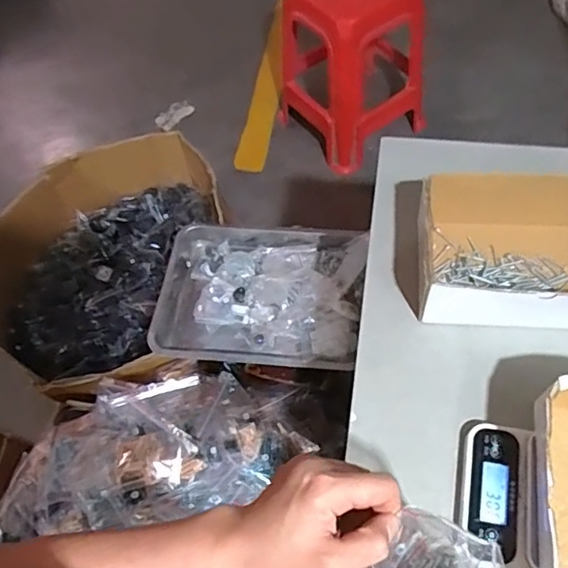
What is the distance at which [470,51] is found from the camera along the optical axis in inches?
82.10

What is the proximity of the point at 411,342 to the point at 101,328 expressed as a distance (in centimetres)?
83.7

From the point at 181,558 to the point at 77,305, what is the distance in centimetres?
103.7

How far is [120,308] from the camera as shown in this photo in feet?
4.304

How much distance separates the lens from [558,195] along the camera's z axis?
0.694 meters

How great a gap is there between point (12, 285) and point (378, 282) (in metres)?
1.058

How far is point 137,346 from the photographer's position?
1259mm

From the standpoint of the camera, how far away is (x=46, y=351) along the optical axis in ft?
4.122

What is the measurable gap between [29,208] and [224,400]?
2.797ft

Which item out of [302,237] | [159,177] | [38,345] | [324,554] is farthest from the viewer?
[159,177]

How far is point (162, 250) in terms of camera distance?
1.370m

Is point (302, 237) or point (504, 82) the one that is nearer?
point (302, 237)

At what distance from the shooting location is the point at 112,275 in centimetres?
137.8

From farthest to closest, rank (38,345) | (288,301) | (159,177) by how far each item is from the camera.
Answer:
1. (159,177)
2. (38,345)
3. (288,301)

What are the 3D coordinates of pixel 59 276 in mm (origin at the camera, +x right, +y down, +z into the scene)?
(-552, -15, 1415)

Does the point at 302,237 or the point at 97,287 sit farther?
the point at 97,287

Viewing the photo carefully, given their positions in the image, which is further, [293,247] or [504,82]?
[504,82]

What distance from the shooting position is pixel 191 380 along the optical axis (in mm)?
883

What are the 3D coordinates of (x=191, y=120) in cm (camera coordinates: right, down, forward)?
(-33.1, -58.8, 209.4)

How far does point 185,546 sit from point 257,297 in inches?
26.42

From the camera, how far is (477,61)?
6.775 ft

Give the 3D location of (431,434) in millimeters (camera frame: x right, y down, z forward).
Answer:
(168, 172, 612)

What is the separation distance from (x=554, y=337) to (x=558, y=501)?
199 mm
